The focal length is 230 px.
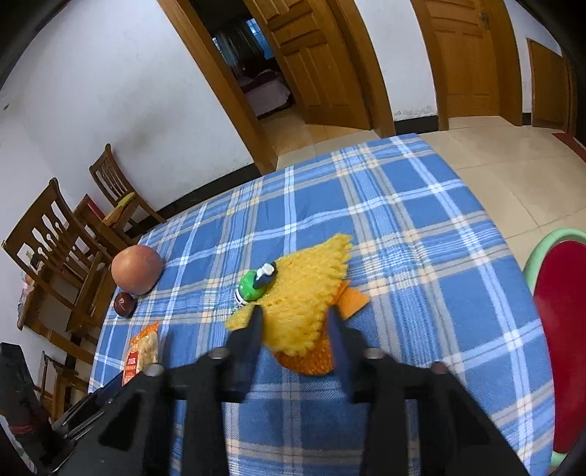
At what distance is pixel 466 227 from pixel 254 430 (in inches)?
8.75

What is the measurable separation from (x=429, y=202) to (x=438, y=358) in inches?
5.30

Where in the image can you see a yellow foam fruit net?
(304, 296)

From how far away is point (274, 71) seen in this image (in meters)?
2.613

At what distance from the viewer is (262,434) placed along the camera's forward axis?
0.378 feet

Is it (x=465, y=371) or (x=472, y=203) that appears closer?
(x=465, y=371)

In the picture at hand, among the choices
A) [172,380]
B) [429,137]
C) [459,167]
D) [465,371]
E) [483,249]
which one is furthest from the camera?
[429,137]

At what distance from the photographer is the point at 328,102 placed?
5.017 feet

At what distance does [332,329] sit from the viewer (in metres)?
0.099

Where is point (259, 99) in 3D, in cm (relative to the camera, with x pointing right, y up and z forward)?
(-47.6, 216.5, 256.2)

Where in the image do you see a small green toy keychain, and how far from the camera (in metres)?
(254, 283), 0.165 metres

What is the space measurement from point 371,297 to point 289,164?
1556 mm

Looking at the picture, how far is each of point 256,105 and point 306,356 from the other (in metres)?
3.352

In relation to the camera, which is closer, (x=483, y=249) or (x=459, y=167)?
(x=483, y=249)

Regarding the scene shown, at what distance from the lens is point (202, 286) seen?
224 mm

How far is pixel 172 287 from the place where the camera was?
249 mm

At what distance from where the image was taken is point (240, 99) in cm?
116.4

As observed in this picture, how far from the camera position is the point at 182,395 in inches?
2.54

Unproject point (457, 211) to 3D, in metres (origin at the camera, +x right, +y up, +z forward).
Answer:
(0.142, 0.037, 0.155)
